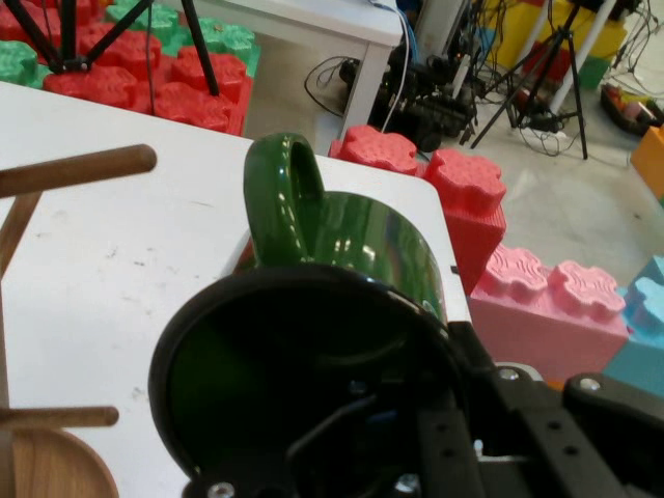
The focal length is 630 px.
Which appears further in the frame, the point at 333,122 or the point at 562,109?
the point at 562,109

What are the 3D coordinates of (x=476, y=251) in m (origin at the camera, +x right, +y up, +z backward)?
(0.238, -0.004, -1.036)

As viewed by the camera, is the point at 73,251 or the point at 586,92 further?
the point at 586,92

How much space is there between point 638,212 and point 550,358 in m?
1.375

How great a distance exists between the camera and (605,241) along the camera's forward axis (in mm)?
2081

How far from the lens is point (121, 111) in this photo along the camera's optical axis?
0.809 meters

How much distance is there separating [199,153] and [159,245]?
18.8 centimetres

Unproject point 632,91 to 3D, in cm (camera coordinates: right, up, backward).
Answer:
(159.8, 83.9, -337.6)

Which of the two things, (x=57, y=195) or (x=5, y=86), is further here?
(x=5, y=86)

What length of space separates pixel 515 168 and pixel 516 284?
1313mm

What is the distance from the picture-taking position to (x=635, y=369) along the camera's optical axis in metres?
1.209

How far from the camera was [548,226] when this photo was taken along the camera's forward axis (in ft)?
6.739

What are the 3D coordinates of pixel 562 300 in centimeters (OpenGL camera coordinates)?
(41.8, -9.3, -114.5)

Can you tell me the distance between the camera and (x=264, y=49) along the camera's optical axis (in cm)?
256.1

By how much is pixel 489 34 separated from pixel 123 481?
273.2cm

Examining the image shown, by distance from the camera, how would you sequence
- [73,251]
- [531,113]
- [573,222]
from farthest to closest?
[531,113]
[573,222]
[73,251]

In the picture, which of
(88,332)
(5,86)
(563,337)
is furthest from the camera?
(563,337)

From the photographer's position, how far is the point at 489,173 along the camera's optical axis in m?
1.031

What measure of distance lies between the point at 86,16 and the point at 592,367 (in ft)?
3.832

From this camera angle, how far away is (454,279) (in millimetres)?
707

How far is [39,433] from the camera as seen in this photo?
422 mm

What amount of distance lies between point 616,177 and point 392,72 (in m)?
1.050

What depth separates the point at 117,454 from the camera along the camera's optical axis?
443 mm
